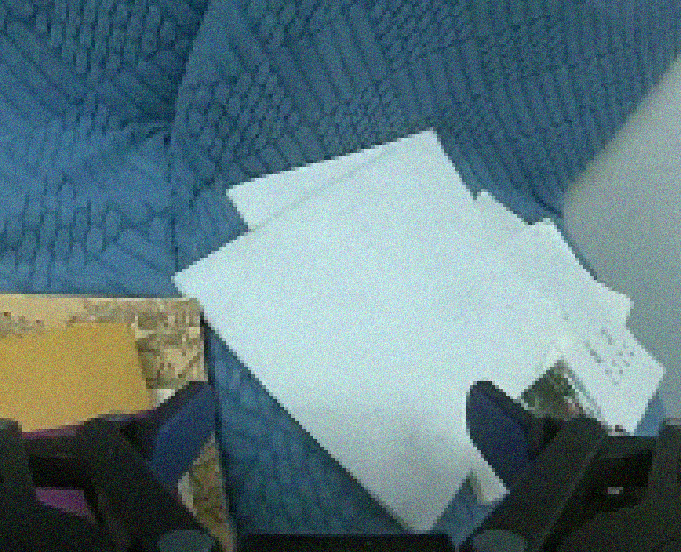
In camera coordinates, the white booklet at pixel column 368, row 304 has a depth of 305 millimeters.
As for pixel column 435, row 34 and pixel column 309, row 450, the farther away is pixel column 435, row 34.
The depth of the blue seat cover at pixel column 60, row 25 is 241 millimeters.
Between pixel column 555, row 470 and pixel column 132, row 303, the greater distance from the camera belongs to pixel column 132, row 303.
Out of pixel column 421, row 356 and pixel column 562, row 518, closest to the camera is pixel column 562, row 518.
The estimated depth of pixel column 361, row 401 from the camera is 269 millimeters.
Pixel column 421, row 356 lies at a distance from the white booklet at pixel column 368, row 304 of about 43 millimeters.
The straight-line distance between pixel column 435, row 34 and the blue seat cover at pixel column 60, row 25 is 223 millimeters.
